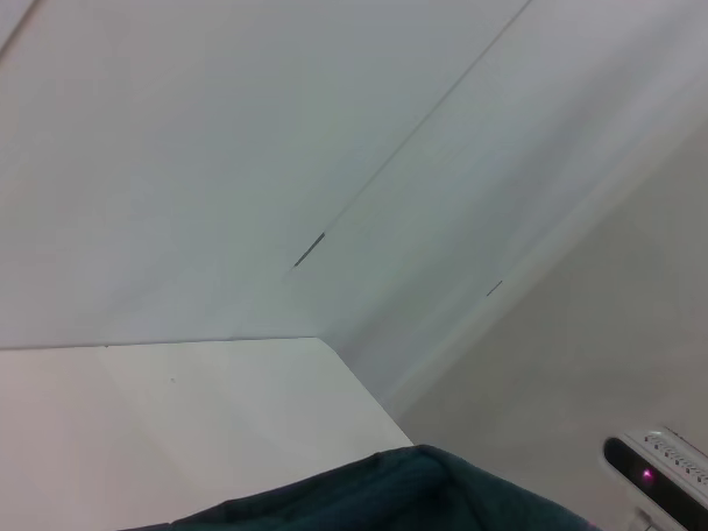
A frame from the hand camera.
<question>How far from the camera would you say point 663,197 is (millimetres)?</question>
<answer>1652</answer>
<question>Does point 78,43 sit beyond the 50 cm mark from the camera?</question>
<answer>no</answer>
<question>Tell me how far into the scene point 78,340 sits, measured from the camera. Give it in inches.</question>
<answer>20.9</answer>
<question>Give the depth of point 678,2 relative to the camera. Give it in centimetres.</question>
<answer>86.4</answer>
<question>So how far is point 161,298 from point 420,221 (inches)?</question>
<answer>14.4</answer>
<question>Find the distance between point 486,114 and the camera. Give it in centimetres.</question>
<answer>72.6</answer>
